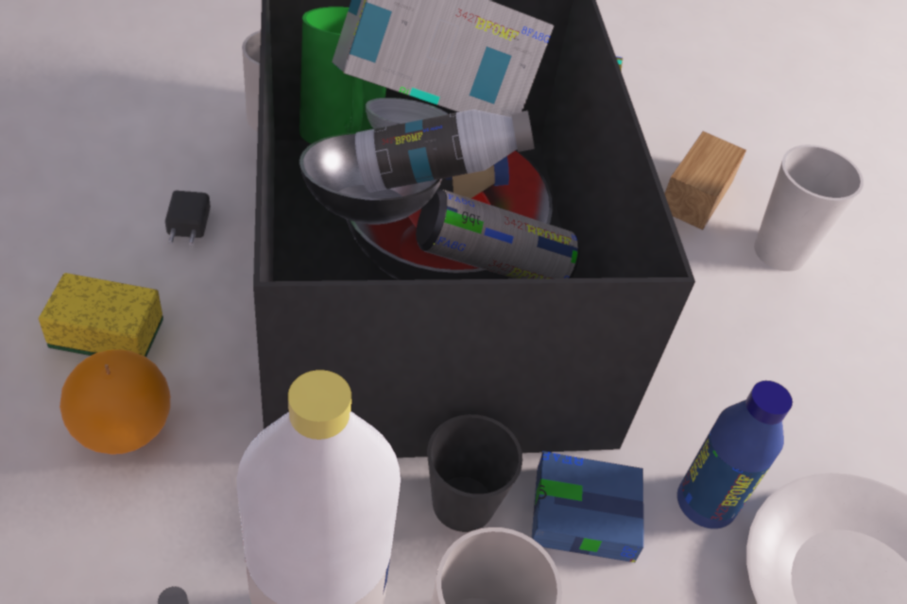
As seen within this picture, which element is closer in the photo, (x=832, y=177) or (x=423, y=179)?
(x=423, y=179)

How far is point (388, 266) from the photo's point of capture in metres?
0.86

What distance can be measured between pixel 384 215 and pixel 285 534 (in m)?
0.33

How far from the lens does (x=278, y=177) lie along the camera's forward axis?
100.8 centimetres

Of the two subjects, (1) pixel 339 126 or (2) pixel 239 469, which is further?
(1) pixel 339 126

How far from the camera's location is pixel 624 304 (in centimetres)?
68.5

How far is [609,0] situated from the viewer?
1.30m

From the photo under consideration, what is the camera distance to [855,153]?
3.753ft

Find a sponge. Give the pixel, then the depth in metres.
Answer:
(100,316), 0.822 metres

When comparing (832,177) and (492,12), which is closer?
(492,12)

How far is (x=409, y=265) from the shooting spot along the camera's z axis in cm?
84.7

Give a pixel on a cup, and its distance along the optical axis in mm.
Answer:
(471, 468), 795 mm

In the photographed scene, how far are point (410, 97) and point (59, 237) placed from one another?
37.4cm

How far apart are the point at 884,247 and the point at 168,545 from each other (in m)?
0.78

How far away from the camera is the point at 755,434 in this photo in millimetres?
710

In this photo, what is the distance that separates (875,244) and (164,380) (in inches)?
29.25

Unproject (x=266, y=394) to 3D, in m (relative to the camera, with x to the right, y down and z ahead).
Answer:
(-0.138, 0.069, 0.722)

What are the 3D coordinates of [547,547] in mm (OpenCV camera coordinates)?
(74, 195, 772)

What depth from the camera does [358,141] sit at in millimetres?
765
